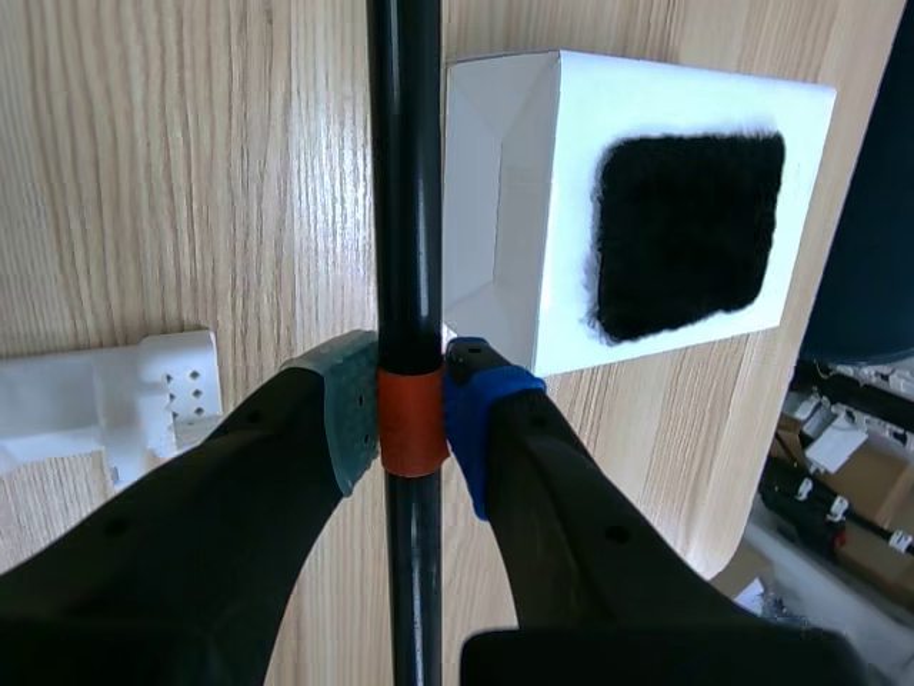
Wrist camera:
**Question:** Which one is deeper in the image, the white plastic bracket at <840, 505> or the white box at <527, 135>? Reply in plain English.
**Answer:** Of the white box at <527, 135> and the white plastic bracket at <840, 505>, the one farther from the camera is the white plastic bracket.

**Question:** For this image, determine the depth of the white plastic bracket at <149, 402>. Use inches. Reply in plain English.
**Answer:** The z-distance from the camera to the white plastic bracket at <149, 402> is 7.7 in.

